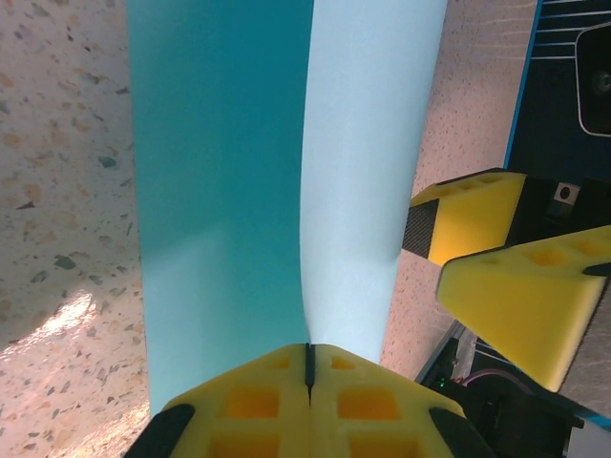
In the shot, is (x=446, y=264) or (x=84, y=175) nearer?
(x=84, y=175)

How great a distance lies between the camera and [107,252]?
0.097m

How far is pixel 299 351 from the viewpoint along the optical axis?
8.4 centimetres

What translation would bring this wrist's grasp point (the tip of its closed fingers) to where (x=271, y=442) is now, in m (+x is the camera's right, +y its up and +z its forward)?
(-0.006, 0.001, -0.037)

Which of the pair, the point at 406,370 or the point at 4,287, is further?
the point at 406,370

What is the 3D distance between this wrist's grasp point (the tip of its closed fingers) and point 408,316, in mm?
257

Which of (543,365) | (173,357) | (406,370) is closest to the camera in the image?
(543,365)

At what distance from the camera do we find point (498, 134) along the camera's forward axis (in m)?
0.464

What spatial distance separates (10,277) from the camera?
0.081 metres

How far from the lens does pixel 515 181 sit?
0.167 metres

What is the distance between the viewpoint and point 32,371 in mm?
89

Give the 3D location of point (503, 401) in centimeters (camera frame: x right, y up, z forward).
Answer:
(21.5, -18.8, 39.9)

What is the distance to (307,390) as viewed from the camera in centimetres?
6.7

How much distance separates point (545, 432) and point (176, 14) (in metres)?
0.463

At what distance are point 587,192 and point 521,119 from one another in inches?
19.35

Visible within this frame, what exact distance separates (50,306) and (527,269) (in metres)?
0.124

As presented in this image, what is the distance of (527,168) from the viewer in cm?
58.9

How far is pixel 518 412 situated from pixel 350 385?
0.415 metres

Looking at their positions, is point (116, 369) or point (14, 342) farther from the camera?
point (116, 369)

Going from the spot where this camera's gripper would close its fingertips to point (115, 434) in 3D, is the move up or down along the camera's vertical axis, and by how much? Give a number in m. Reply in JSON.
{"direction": "down", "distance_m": 0.029}

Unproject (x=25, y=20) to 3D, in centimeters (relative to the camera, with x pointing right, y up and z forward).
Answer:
(-5.5, 4.1, 7.3)

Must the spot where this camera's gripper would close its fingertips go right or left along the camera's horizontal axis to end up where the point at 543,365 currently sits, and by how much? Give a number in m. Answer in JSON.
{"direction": "right", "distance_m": 0.064}

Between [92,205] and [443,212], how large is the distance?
139 millimetres

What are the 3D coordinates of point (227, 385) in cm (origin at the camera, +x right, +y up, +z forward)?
(-1.5, -2.9, 6.9)

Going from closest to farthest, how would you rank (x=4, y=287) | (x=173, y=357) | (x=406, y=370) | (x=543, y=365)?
(x=4, y=287) → (x=543, y=365) → (x=173, y=357) → (x=406, y=370)

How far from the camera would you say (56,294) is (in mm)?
90

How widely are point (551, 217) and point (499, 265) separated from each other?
88 millimetres
